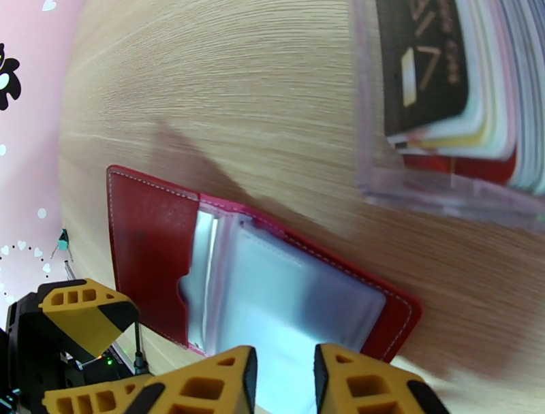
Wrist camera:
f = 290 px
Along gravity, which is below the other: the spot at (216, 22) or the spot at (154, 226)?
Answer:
the spot at (216, 22)
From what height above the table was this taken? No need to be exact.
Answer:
around 9 cm
